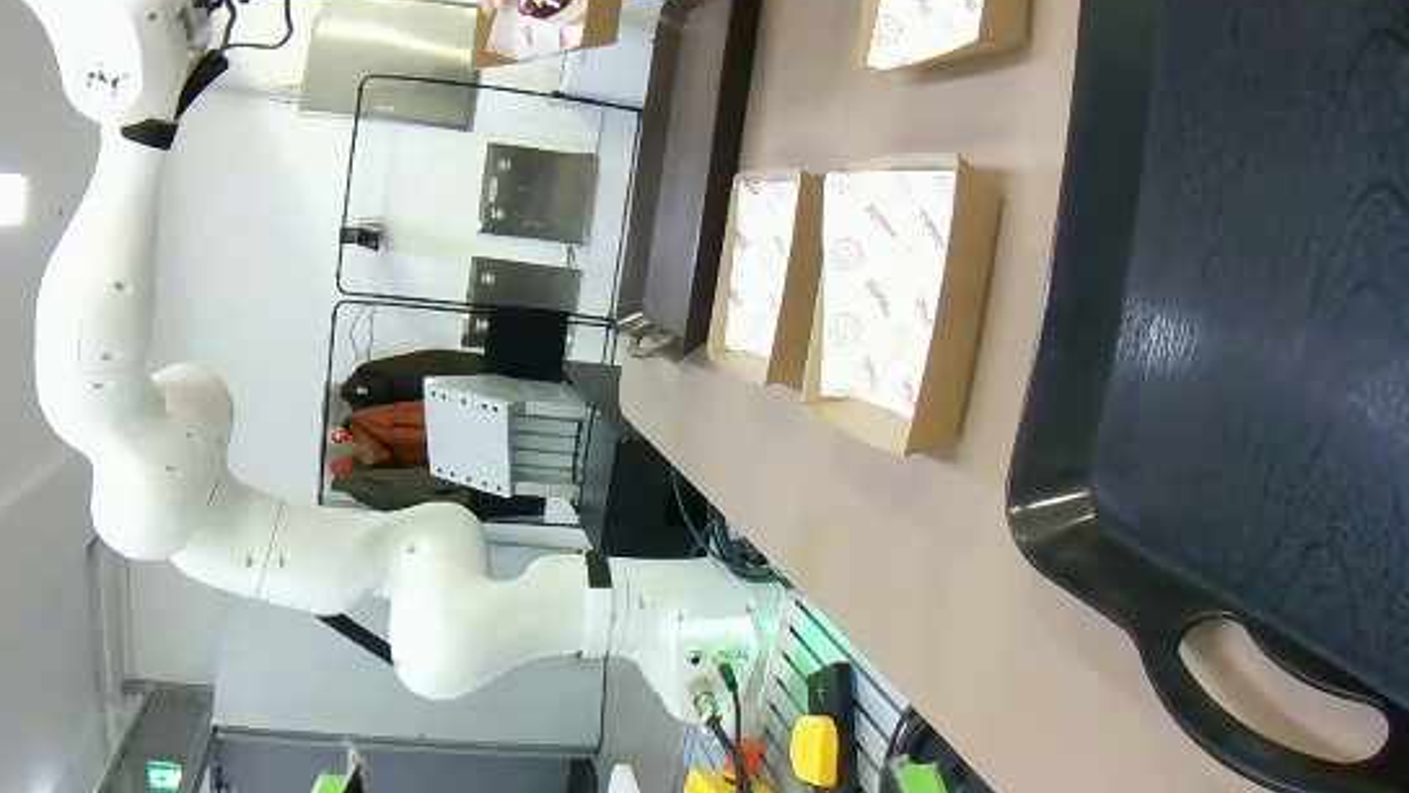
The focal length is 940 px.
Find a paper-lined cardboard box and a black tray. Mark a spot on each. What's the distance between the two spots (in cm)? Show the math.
Paper-lined cardboard box: at (770, 247), depth ≈ 63.1 cm
Black tray: at (1226, 439), depth ≈ 26.0 cm
Difference across the image ≈ 18.8 cm
Depth difference = 63.1 - 26.0 = 37.1 cm
Straight-line distance = √(difference across the image² + depth difference²) = √(18.8² + 37.1²) = 41.6 cm
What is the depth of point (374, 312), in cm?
411.4
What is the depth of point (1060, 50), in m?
0.346
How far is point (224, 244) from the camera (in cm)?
388.3
